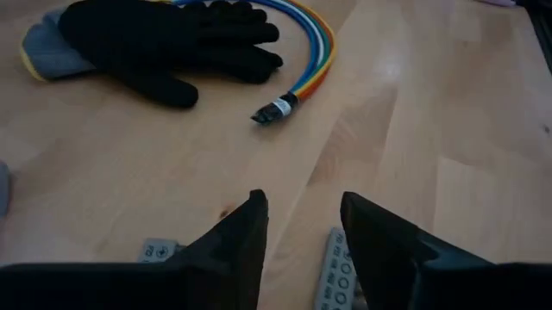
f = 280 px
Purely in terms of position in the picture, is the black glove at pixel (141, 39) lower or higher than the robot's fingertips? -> higher
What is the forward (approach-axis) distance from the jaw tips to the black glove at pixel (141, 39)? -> 15.4 centimeters
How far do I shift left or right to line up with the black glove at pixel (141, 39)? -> 12.5 centimeters left
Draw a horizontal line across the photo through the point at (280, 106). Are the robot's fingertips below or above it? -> below
